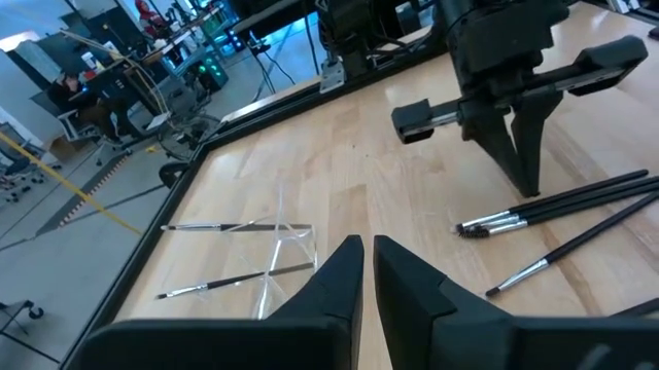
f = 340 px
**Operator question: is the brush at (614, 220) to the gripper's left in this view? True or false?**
false

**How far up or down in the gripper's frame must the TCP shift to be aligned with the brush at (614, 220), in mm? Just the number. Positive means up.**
-50

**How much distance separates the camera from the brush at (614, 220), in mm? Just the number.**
244

